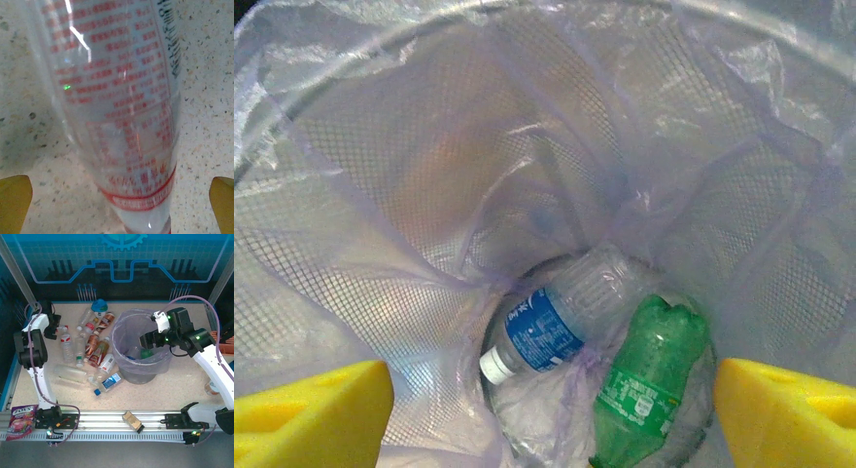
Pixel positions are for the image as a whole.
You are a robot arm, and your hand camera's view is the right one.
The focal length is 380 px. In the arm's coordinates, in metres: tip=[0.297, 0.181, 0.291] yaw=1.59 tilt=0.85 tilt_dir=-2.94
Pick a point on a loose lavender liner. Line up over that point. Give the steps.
Loose lavender liner: pixel (380, 194)
Going straight down, the gripper lands at: (611, 385)
Gap right in the picture ≈ -0.099 m
Gap up in the picture ≈ 0.089 m
Picture right, in the arm's axes = (cos(yaw), sin(yaw)) = (cos(1.59), sin(1.59)) = (-0.019, 1.000)
Picture up, in the arm's axes = (-sin(yaw), cos(yaw)) = (-1.000, -0.019)
Move = gap right × picture right + gap up × picture up = -0.099 × (-0.019, 1.000) + 0.089 × (-1.000, -0.019) = (-0.087, -0.101) m
Goal = tip + move = (0.297, 0.181) + (-0.087, -0.101) = (0.210, 0.080) m
Length of the move = √((-0.087)² + (-0.101)²) = 0.133 m
Lined up before the move (within 0.02 m)? 0.133 ≥ 0.02, so no
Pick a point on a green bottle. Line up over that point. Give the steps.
Green bottle: pixel (646, 380)
Going straight down, the gripper lands at: (611, 385)
Gap right in the picture ≈ 0.027 m
Gap up in the picture ≈ 0.002 m
Picture right, in the arm's axes = (cos(yaw), sin(yaw)) = (cos(1.59), sin(1.59)) = (-0.019, 1.000)
Picture up, in the arm's axes = (-sin(yaw), cos(yaw)) = (-1.000, -0.019)
Move = gap right × picture right + gap up × picture up = 0.027 × (-0.019, 1.000) + 0.002 × (-1.000, -0.019) = (-0.003, 0.027) m
Goal = tip + move = (0.297, 0.181) + (-0.003, 0.027) = (0.294, 0.208) m
Length of the move = √((-0.003)² + 0.027²) = 0.027 m
Lined up before the move (within 0.02 m)? 0.027 ≥ 0.02, so no
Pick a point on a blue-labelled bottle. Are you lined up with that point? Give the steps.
Blue-labelled bottle: pixel (545, 332)
Going straight down, the gripper lands at: (611, 385)
Gap right in the picture ≈ -0.051 m
Gap up in the picture ≈ 0.041 m
Picture right, in the arm's axes = (cos(yaw), sin(yaw)) = (cos(1.59), sin(1.59)) = (-0.019, 1.000)
Picture up, in the arm's axes = (-sin(yaw), cos(yaw)) = (-1.000, -0.019)
Move = gap right × picture right + gap up × picture up = -0.051 × (-0.019, 1.000) + 0.041 × (-1.000, -0.019) = (-0.040, -0.052) m
Goal = tip + move = (0.297, 0.181) + (-0.040, -0.052) = (0.257, 0.129) m
Length of the move = √((-0.040)² + (-0.052)²) = 0.066 m
Lined up (within 0.02 m)? 0.066 ≥ 0.02, so no
